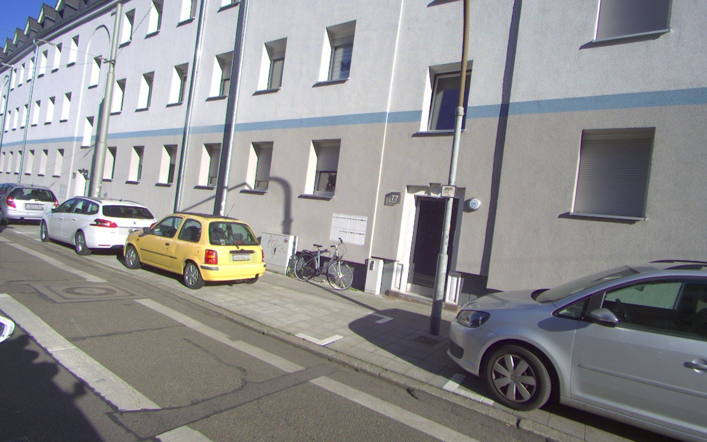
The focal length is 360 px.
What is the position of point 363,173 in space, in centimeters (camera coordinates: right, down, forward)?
(22, -137, 904)

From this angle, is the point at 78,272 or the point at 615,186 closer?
the point at 615,186

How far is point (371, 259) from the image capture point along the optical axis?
28.7 feet

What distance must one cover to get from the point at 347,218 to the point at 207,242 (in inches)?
139

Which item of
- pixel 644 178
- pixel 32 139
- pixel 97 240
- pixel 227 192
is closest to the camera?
pixel 644 178

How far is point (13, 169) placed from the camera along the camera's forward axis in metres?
25.8

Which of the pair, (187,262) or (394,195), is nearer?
(187,262)

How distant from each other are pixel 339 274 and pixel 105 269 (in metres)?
5.32

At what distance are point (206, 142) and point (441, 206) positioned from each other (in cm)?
848

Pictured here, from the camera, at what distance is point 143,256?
8.00m

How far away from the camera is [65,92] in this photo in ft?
68.1

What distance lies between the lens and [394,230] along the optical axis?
8.56m

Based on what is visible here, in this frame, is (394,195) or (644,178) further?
(394,195)

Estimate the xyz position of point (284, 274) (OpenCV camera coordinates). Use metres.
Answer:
(-1.89, 1.14, 9.76)

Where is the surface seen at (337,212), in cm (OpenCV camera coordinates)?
(-46, -47, 944)

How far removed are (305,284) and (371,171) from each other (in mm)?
3127

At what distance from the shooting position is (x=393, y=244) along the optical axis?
855 cm

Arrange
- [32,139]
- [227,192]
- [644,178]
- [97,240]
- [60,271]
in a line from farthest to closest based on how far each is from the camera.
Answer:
[32,139] > [227,192] > [97,240] > [60,271] > [644,178]

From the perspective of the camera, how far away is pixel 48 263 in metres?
8.01

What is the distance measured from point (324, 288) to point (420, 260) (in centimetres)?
291

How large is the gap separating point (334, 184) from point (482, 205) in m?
4.28

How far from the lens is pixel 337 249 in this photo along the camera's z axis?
9070 millimetres

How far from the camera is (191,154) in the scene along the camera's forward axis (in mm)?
13243
